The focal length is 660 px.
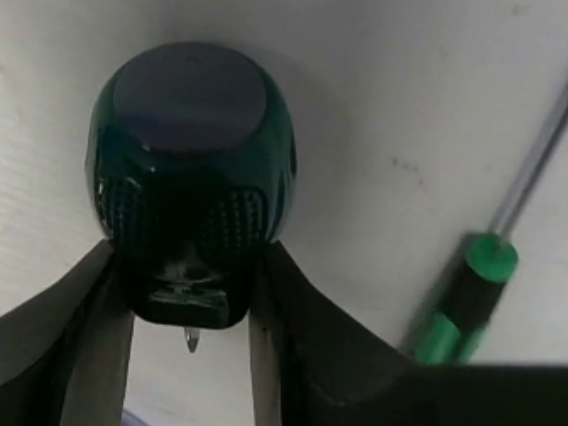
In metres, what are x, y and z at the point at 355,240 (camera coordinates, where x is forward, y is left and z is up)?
(0.147, -0.015, -0.006)

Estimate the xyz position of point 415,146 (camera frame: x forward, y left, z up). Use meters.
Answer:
(0.124, -0.024, 0.012)

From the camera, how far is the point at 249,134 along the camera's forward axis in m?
0.101

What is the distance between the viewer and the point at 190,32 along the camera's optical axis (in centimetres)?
10.8

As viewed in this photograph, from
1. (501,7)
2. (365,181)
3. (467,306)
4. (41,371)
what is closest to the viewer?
(41,371)

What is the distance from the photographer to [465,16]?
0.103 metres

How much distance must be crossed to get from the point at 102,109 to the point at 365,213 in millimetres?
61

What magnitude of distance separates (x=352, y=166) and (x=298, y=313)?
42 millimetres

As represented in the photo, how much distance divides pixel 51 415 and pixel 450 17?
80 mm

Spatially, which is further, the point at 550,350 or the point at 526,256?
the point at 550,350

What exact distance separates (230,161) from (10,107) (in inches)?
2.07

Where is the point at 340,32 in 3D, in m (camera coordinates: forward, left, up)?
(0.107, -0.009, 0.029)

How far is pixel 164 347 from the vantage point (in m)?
0.192

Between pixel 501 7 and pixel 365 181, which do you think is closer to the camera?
pixel 501 7

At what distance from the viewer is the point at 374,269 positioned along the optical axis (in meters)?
0.154

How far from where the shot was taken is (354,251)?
14.9cm

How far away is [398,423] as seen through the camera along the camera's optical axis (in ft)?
0.122

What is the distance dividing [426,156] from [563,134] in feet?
0.077

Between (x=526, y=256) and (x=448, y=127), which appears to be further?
(x=526, y=256)

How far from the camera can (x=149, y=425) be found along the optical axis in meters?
0.236

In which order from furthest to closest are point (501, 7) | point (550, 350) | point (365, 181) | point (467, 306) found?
point (550, 350) → point (467, 306) → point (365, 181) → point (501, 7)

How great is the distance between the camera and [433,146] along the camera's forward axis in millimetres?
124

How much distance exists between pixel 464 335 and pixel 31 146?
0.346 ft
